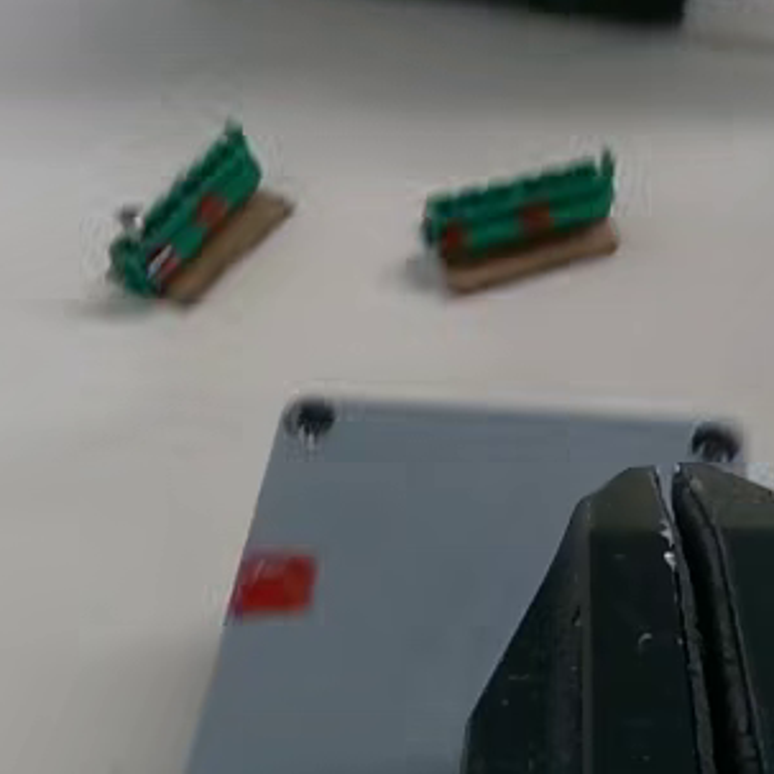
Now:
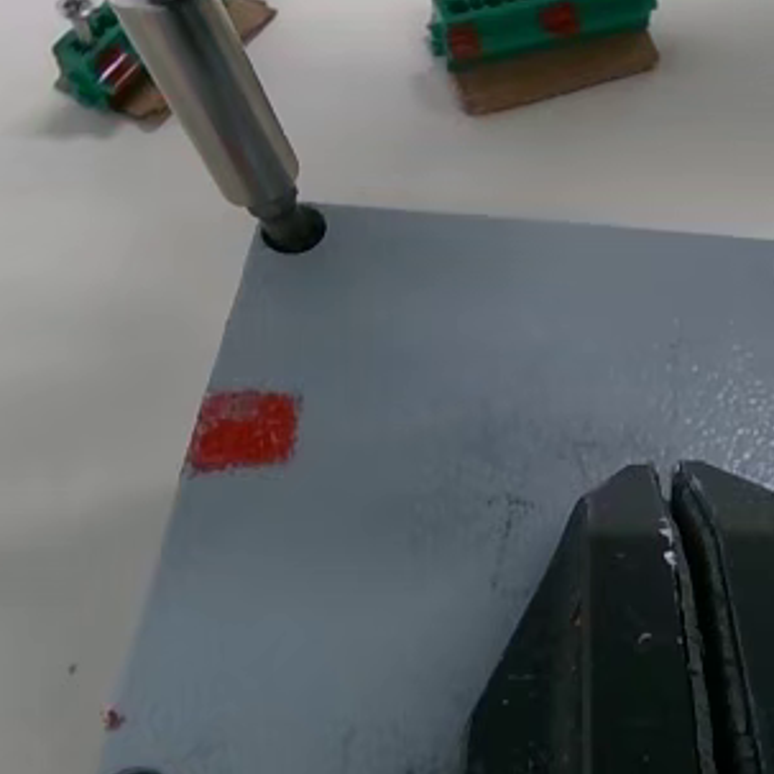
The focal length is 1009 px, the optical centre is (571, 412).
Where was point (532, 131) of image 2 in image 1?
[510, 309]
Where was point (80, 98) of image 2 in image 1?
[129, 287]
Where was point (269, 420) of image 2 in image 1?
[294, 574]
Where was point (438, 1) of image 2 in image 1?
[431, 198]
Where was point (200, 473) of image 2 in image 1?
[239, 620]
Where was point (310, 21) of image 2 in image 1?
[322, 217]
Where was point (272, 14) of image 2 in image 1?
[289, 210]
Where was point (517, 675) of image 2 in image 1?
on the gripper
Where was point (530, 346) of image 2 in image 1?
[497, 509]
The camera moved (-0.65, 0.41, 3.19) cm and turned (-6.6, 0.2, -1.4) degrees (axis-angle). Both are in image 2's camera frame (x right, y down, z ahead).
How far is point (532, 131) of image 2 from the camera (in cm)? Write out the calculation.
Same point in image 1: (510, 309)
Lens distortion: small
With the camera's turn undone = (510, 309) rotated by (6.6, -0.2, 1.4) degrees = (509, 188)
Disparity in y = 188 − 131 = 57 px
Pixels from centre = 188 − 412 = -224 px
Depth = (focal length × move down − pixels from centre × move ahead) / disparity = (1009 × 0.41 − (-224) × 3.19) / 57 = (413.69 − (-714.56)) / 57 = 1128.25 / 57 = 19.8 cm
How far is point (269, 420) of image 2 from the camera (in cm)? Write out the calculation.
Same point in image 1: (294, 574)
Lens distortion: small
With the camera's turn undone = (294, 574) rotated by (6.6, -0.2, 1.4) degrees = (291, 450)
Disparity in y = 450 − 420 = 30 px
Pixels from centre = 450 − 412 = 38 px
Depth = (focal length × move down − pixels from centre × move ahead) / disparity = (1009 × 0.41 − 38 × 3.19) / 30 = (413.69 − 121.22) / 30 = 292.47 / 30 = 9.7 cm
